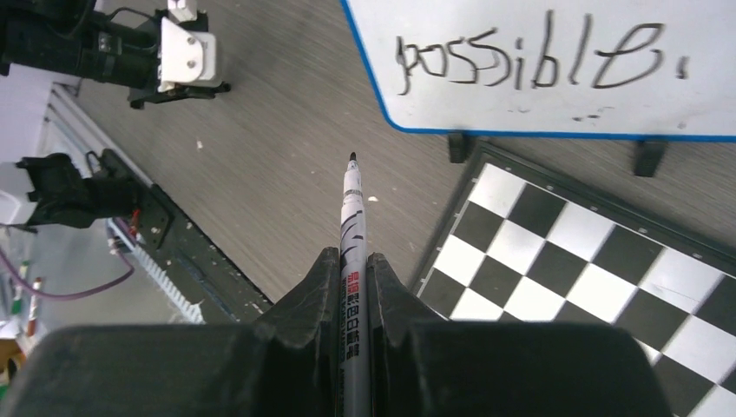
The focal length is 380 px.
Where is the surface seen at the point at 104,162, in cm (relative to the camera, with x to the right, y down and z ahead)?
(-43.0, -8.5, 61.8)

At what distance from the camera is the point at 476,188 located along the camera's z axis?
13.00 inches

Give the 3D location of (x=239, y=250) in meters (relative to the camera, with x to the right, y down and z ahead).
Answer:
(-0.165, 0.050, 0.501)

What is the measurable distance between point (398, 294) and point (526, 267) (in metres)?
0.255

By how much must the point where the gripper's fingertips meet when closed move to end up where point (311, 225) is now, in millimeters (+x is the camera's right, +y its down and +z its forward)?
(-58, -4, 293)

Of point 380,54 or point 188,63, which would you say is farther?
point 188,63

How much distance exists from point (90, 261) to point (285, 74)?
53.6 centimetres

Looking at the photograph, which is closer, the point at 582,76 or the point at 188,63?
the point at 582,76

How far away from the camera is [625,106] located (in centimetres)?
24.7

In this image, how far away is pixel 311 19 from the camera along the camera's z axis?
1.385ft

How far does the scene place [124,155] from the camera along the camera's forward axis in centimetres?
61.0

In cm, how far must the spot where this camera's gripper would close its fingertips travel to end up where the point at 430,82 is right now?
20.1

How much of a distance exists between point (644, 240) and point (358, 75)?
299 mm

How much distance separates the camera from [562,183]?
298 mm

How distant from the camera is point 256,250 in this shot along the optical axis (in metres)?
0.487

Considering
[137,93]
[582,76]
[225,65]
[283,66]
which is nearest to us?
[582,76]

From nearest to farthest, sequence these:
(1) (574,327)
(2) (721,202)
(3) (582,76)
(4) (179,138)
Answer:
(1) (574,327)
(3) (582,76)
(2) (721,202)
(4) (179,138)

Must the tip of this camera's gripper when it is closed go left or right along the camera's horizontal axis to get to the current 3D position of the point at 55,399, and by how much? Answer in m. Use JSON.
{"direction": "left", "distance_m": 0.022}

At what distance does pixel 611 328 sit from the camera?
35 millimetres

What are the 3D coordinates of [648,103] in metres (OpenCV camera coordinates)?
(0.184, -0.070, 0.239)

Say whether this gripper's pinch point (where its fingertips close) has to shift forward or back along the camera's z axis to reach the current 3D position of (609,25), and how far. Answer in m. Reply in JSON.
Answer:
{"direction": "forward", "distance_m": 0.064}

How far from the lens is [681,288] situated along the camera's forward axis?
0.268 metres

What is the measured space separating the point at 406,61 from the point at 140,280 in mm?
560

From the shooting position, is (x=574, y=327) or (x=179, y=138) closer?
(x=574, y=327)

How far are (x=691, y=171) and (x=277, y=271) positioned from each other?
41.6 cm

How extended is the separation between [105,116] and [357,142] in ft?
1.615

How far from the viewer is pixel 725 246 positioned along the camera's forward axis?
0.877 ft
